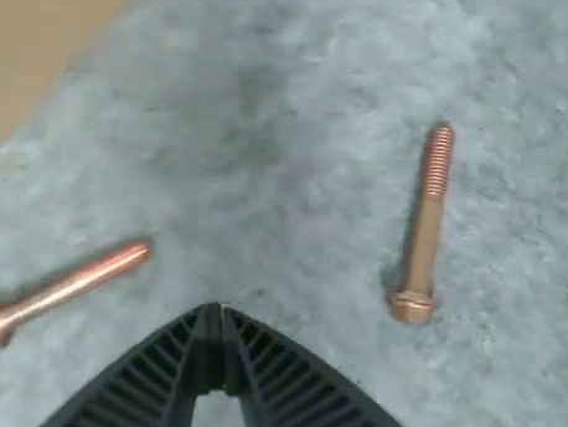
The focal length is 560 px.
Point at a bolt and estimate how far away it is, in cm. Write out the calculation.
Location: (422, 231)
Endpoints: (409, 323), (431, 128)
Span in the image = √((431 - 409)² + (323 - 128)²) = 196 px
Physical span ≈ 6.1 cm
Depth = focal length · physical span / span in the image = 560 · 6.1 / 196 = 17.4 cm
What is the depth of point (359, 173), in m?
0.18
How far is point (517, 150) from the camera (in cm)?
18.1
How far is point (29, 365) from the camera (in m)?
0.18
